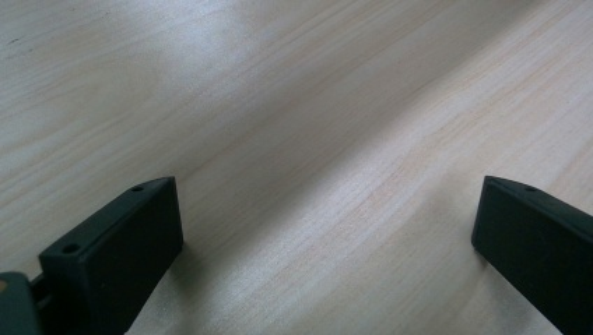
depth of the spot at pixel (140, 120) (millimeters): 143
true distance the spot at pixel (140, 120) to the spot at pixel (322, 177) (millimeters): 90
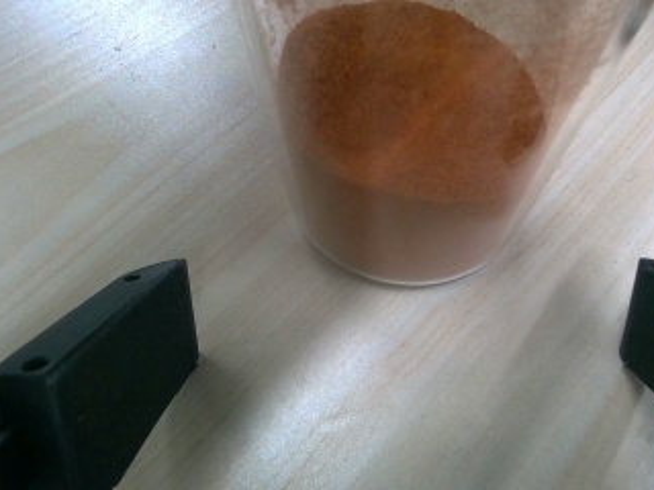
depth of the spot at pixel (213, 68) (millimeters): 170
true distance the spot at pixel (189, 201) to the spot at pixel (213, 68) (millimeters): 60
